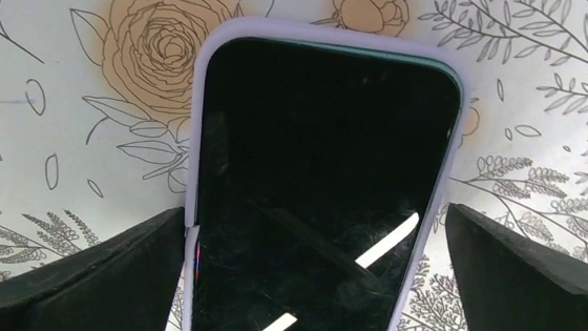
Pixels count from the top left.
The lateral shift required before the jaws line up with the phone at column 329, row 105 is 0.2 inches right.
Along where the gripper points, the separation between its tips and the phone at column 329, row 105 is 0.4 inches.
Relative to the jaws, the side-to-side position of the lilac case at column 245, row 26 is 0.7 inches left.
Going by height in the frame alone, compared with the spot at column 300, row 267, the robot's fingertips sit higher.
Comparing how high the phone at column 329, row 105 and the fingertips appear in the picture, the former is higher.
